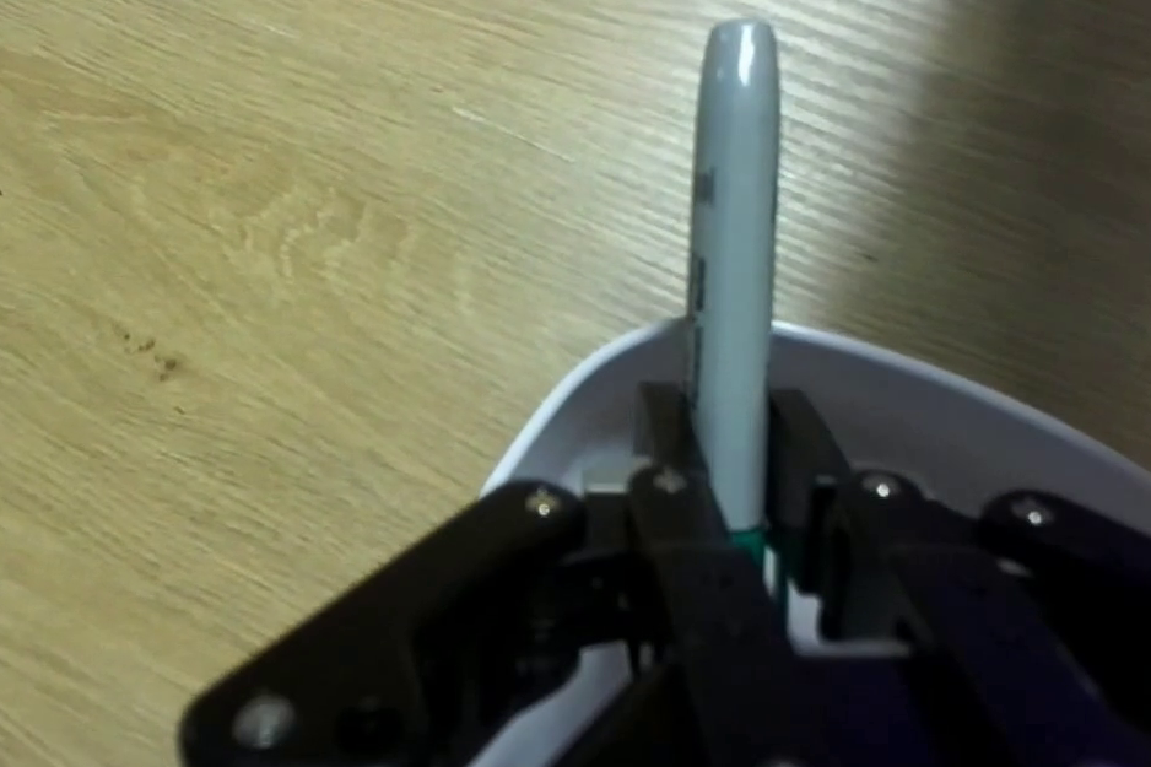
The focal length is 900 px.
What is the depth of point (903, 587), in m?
0.10
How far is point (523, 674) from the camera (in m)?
0.12
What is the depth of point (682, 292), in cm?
26.4
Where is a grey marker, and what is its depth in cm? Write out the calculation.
Pixel: (739, 82)
Opposite edges: (690, 274), (772, 277)
Size in pixels = √((772 - 690)² + (277 - 274)²) = 82 px
Physical size ≈ 1.4 cm
Depth = focal length × physical size / size in pixels = 900 × 1.4 / 82 = 15.4 cm
